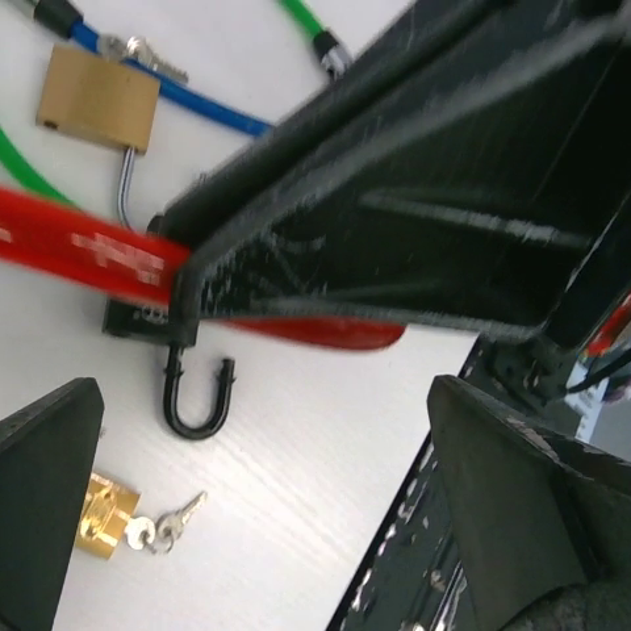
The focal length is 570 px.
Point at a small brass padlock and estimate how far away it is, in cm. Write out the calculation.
Position in the image: (109, 498)
Edge pixels: (89, 552), (117, 483)
Size in the image = sqrt((117 - 89)^2 + (552 - 483)^2) = 74 px
Real size ≈ 3.7 cm
Distance from the camera = focal length * real size / size in the image = 570 * 3.7 / 74 = 28.5 cm
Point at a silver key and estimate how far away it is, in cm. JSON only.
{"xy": [171, 522], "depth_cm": 31.8}
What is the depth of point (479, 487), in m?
0.112
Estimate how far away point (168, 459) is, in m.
0.327
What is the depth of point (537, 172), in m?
0.114
